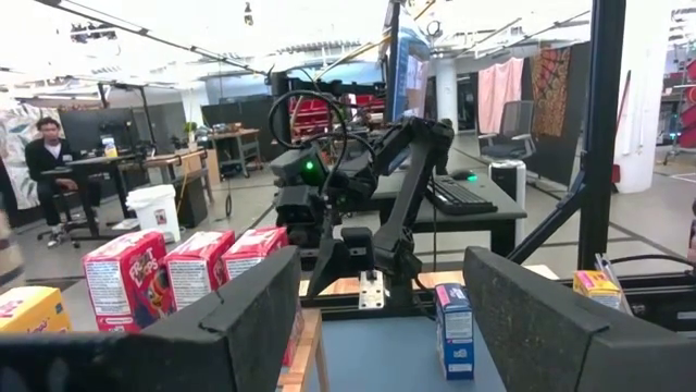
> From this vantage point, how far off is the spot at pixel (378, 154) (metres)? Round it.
roughly 0.6 m
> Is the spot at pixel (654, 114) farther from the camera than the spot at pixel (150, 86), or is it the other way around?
the spot at pixel (150, 86)
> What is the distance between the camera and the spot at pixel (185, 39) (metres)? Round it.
roughly 4.2 m
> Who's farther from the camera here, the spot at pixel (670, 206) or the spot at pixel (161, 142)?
the spot at pixel (161, 142)
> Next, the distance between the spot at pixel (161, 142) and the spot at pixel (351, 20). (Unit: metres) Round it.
roughly 3.0 m
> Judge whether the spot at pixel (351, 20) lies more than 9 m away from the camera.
no
